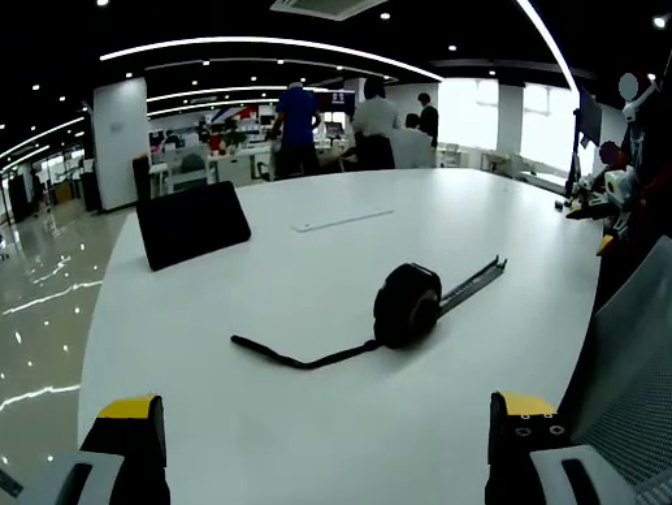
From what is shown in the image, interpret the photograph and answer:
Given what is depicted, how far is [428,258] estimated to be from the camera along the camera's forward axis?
0.502 meters

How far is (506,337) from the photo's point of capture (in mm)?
298

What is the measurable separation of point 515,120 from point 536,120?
18.84 inches

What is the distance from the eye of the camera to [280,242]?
563mm

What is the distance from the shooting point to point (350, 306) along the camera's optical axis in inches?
14.58

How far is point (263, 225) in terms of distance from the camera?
65.6 centimetres

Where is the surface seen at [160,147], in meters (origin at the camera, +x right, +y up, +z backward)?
(-3.933, 2.388, -4.987)

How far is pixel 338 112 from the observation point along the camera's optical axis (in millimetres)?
3967

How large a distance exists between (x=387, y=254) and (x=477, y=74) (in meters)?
6.482

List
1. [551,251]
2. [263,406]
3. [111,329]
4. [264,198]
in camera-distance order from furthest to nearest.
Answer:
[264,198] > [551,251] > [111,329] > [263,406]

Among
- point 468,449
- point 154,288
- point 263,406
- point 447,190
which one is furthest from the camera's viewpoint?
point 447,190

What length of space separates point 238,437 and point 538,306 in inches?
17.60

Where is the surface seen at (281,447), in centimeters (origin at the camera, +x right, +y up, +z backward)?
(-4.6, -16.2, -18.7)

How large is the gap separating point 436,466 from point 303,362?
17.1 centimetres

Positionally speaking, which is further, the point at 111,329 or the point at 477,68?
the point at 477,68

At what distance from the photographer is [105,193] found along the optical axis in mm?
3928

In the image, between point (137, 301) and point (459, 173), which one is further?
point (459, 173)

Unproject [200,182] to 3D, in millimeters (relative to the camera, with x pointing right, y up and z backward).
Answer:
(-1469, 767, -2694)

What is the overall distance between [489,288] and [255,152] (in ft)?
10.719

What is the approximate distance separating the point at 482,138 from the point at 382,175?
5.204 metres

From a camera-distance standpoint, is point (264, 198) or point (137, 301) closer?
point (137, 301)

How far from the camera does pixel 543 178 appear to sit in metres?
2.257

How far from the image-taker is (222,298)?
14.95 inches
